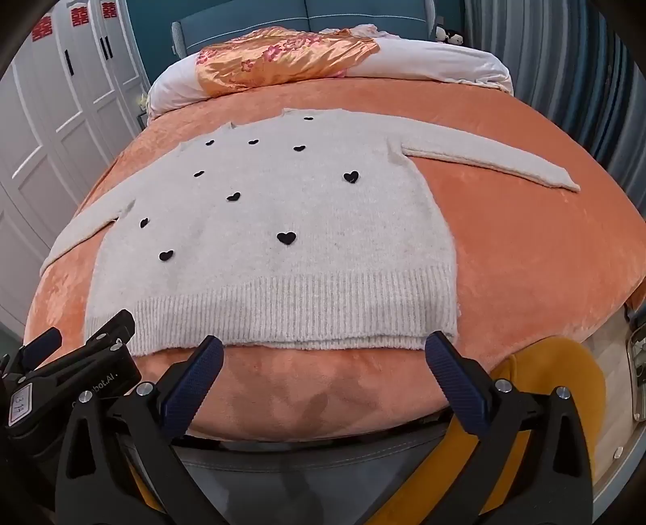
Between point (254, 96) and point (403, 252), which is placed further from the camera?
point (254, 96)

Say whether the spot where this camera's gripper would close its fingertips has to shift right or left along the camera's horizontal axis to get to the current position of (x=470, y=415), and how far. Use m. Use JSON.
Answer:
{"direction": "right", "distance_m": 0.048}

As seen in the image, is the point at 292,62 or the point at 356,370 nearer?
the point at 356,370

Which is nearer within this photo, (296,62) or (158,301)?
(158,301)

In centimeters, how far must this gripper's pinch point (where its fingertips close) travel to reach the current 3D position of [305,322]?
6.9

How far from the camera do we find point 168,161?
0.41 meters

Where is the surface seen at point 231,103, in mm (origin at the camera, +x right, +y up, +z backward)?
(-311, 533, -660)

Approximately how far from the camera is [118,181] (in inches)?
17.21

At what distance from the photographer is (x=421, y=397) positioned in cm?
16.0

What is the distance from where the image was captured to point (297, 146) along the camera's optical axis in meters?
0.35

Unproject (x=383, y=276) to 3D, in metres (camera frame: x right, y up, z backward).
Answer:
(0.052, -0.011, -0.213)

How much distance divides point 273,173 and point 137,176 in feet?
1.14

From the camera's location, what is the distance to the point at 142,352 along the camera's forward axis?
0.18m

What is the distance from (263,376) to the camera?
0.593ft

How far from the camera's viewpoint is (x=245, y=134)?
0.41 metres

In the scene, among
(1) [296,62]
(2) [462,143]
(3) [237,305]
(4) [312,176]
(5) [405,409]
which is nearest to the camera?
(5) [405,409]

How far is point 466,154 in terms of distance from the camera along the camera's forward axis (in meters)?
0.33

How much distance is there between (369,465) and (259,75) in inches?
42.99

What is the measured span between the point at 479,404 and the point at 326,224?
0.22m

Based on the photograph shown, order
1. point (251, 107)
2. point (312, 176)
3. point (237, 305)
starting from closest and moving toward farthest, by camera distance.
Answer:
point (237, 305)
point (312, 176)
point (251, 107)

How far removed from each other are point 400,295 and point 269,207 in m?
0.17

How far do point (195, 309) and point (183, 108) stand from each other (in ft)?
3.35

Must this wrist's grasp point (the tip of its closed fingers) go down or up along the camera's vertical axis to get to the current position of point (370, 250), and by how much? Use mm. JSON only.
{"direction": "up", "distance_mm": 48}

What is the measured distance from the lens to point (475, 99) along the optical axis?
0.57 metres

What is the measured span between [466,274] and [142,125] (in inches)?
83.27

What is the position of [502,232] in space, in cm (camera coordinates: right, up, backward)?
(21.6, 3.7, -24.3)

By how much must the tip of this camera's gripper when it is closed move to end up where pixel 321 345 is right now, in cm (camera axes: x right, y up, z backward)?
(-0.3, -2.9, -6.0)
